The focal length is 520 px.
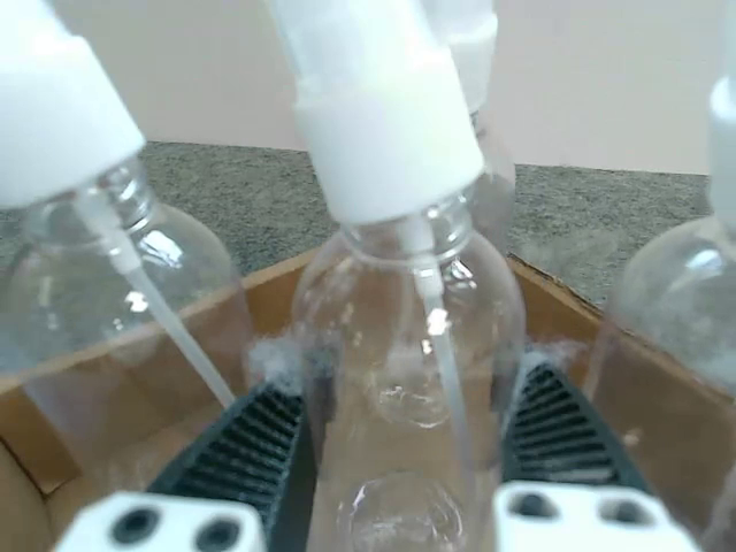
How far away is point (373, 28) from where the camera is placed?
70mm

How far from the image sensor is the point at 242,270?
0.772 feet

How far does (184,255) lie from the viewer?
0.088 metres

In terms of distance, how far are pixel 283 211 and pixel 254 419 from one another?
0.613 ft

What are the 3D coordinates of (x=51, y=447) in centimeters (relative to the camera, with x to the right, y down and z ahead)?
(-8.8, 4.8, 14.4)

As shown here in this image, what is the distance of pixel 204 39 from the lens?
0.294m

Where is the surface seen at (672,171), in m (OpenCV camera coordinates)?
(0.172, -0.058, 0.295)

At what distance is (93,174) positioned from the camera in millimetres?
71

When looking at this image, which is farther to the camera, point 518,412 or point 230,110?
point 230,110

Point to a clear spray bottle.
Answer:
(404, 346)

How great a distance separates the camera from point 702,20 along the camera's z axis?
9.41 inches

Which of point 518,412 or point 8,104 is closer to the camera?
point 8,104

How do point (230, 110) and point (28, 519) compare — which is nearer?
point (28, 519)

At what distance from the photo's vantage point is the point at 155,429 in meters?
0.096

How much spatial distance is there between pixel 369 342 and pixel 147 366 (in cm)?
3.8

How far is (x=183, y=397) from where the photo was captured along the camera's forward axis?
95 mm

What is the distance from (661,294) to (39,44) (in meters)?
0.098

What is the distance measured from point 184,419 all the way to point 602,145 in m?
0.275
